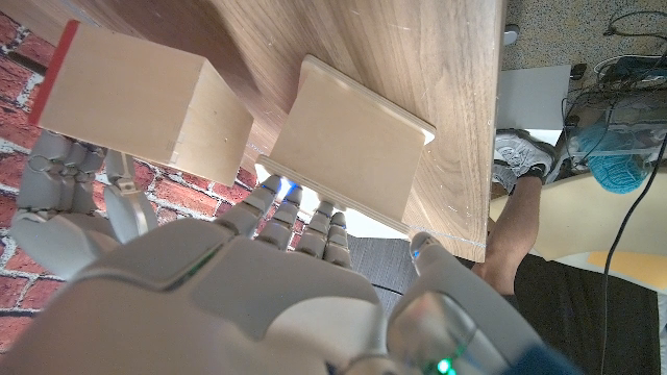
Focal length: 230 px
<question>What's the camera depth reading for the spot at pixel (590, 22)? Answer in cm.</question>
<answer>83.8 cm</answer>
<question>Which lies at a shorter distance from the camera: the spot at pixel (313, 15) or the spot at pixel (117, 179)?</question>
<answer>the spot at pixel (313, 15)</answer>
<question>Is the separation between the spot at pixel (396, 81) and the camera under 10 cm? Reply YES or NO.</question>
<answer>NO</answer>
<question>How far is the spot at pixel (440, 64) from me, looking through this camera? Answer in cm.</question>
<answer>18.0 cm</answer>
